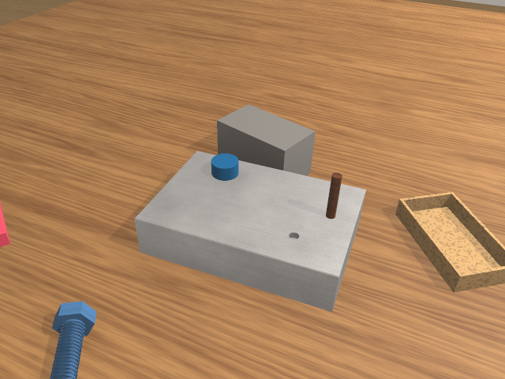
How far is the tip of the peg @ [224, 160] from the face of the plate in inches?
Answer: 0.4
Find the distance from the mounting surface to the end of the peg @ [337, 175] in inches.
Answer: 1.2
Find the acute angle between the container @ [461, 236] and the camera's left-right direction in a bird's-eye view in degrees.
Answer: 77
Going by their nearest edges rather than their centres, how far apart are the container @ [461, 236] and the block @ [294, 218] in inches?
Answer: 1.2
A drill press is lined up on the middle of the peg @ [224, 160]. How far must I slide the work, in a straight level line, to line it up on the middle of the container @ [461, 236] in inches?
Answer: 6.2
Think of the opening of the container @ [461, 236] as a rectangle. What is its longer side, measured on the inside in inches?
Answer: 2.8
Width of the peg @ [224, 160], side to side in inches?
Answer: 0.7
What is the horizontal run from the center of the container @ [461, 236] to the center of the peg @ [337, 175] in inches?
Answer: 3.4
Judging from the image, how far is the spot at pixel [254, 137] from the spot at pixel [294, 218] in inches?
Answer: 3.4
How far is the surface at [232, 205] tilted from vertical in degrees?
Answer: 90
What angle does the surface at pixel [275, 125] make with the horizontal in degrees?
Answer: 0
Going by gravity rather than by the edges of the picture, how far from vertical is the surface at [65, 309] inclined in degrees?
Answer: 90
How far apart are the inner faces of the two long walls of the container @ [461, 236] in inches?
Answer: 1.5
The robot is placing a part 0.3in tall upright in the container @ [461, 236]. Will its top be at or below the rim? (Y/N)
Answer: Y
